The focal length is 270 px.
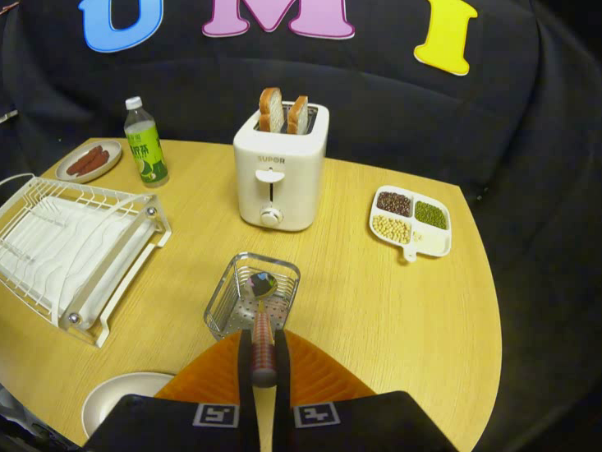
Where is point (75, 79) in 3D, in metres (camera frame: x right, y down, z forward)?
(-0.687, -0.546, 0.491)

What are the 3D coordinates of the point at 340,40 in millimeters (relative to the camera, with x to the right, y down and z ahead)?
(105, -465, 454)

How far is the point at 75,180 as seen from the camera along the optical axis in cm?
45.5

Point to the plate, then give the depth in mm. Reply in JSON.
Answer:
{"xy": [107, 394], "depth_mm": 187}

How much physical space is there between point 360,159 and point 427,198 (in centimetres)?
28.9

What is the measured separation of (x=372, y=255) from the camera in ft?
1.287

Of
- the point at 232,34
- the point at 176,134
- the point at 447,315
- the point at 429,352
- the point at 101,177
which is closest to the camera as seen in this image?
the point at 429,352

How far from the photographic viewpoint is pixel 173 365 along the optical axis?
0.247m

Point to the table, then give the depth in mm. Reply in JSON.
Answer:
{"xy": [392, 314], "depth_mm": 322}

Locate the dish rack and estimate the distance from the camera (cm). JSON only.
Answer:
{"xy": [67, 248], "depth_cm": 33.0}

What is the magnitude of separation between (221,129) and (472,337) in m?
0.758

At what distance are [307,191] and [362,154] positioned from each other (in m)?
0.404

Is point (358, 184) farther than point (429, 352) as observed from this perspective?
Yes

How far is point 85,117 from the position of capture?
0.633 meters

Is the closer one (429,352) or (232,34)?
(429,352)

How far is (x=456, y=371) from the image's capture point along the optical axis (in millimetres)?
256

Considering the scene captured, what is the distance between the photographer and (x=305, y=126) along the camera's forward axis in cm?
40.8

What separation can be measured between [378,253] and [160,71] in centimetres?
69.9

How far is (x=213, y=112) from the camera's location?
61.9cm

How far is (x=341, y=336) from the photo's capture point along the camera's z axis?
0.297 metres

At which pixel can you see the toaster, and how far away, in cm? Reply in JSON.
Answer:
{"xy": [280, 173], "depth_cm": 32.9}

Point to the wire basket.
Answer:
(251, 293)
